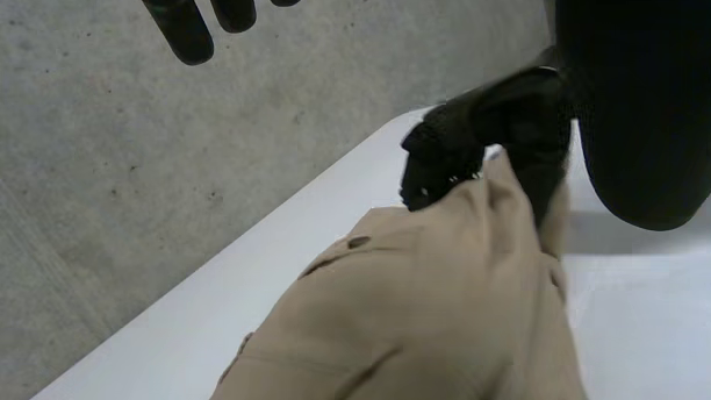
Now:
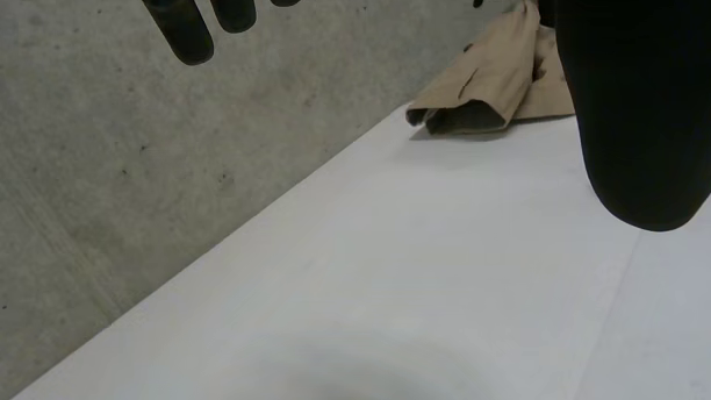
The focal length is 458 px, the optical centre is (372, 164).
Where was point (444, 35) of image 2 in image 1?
[431, 49]
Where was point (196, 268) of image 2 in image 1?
[186, 286]
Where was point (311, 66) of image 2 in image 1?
[300, 83]
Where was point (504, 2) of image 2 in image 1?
[491, 16]
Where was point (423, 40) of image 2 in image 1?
[411, 54]
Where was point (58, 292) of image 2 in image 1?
[48, 313]
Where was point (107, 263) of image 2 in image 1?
[97, 283]
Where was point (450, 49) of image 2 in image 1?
[437, 63]
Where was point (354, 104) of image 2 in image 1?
[343, 119]
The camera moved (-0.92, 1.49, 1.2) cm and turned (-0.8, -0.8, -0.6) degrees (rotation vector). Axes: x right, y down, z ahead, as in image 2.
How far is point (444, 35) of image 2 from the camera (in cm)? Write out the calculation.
Same point in image 1: (431, 49)
Lens distortion: small
Without the rotation = (431, 49) rotated by (0.8, 0.8, 0.6) degrees = (439, 43)
Shift in y = 43 - 35 = 8 px, too small to triangulate
Depth ~ 108.1 cm
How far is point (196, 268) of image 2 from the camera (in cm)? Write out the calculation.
Same point in image 1: (186, 286)
Lens distortion: small
Without the rotation = (186, 286) rotated by (0.8, 0.8, 0.6) degrees = (193, 277)
Shift in y = 277 - 268 = 9 px, too small to triangulate
Depth ~ 60.3 cm
